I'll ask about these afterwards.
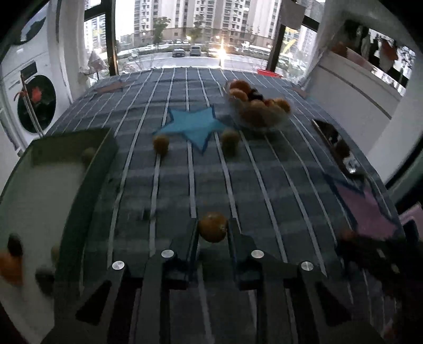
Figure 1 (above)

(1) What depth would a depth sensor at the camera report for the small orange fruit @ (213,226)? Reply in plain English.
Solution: Depth: 0.110 m.
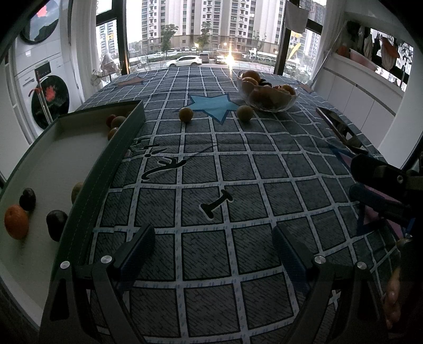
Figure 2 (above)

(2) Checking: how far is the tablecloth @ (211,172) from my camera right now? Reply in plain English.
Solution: 0.163 m or so.
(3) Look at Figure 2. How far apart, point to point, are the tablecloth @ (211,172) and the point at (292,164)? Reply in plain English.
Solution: Close to 0.099 m.
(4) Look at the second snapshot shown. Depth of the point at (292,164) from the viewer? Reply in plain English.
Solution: It's about 0.179 m away.
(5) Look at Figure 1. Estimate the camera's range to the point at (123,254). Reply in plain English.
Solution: The point at (123,254) sits about 0.118 m away.
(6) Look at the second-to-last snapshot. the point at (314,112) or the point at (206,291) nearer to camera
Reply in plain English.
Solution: That would be the point at (206,291).
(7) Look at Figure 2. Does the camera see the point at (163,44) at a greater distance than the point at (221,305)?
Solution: yep
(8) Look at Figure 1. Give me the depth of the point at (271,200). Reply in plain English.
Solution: That's 0.170 m.
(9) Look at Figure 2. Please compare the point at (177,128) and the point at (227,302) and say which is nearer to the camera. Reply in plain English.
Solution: The point at (227,302) is the nearer one.
